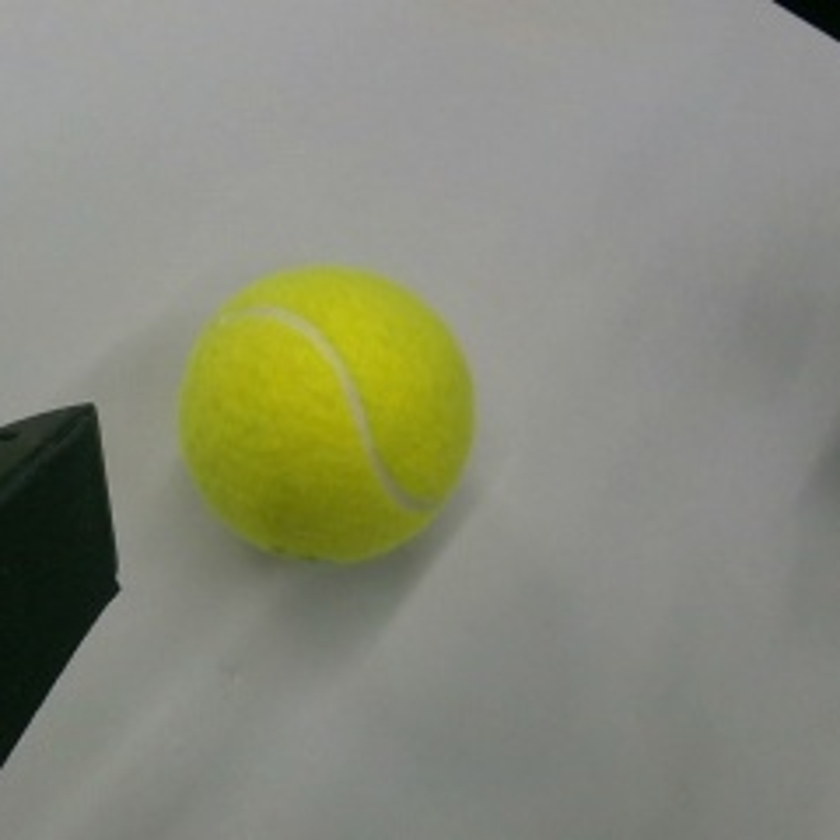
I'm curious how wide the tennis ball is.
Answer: 61 mm
